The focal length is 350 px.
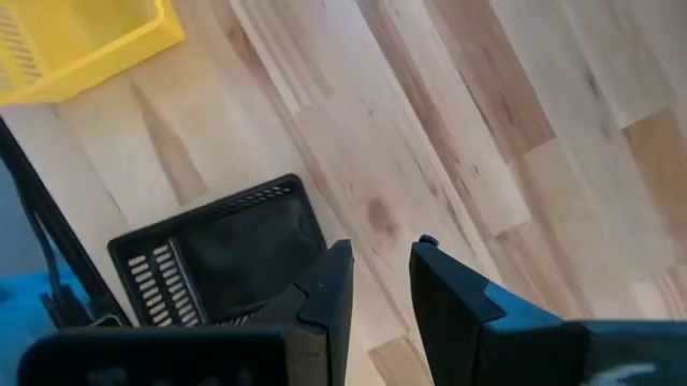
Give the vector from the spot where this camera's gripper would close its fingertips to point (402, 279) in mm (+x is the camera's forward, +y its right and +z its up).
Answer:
(182, 34, -53)

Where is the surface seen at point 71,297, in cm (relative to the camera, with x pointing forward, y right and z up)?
(29.9, -24.2, -9.0)

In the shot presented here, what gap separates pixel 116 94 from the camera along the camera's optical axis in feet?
0.972

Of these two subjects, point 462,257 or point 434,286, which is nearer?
point 434,286

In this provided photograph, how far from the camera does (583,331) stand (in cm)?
3.8

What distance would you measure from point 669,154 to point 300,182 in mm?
283

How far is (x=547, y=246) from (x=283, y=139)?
23.3 centimetres

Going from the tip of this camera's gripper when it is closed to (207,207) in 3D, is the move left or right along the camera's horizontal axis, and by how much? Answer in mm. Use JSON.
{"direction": "left", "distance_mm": 112}

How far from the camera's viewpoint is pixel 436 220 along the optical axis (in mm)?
282

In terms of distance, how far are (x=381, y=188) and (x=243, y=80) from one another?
144mm

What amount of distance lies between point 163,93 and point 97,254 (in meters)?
0.160

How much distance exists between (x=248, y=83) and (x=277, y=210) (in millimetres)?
108

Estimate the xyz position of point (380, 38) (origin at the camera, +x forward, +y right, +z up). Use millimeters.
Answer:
(268, 24, 121)

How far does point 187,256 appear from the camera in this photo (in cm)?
30.5

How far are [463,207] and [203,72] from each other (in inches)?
9.49

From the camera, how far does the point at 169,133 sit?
297mm

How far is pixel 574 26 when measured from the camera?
254 millimetres

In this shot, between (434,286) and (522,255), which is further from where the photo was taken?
(522,255)

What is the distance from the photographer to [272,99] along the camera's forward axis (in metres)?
0.285

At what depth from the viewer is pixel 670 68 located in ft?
0.837

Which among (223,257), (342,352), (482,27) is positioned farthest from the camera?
(223,257)

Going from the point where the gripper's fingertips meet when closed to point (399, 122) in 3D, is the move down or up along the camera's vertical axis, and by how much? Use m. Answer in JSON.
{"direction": "up", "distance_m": 0.075}

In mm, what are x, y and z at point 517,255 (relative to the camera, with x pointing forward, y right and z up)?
(284, 138, -50)

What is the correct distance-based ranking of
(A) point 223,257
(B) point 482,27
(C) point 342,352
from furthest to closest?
(A) point 223,257, (B) point 482,27, (C) point 342,352

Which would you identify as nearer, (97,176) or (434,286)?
(434,286)

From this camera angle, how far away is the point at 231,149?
11.56 inches

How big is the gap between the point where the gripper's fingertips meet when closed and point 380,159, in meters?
0.177
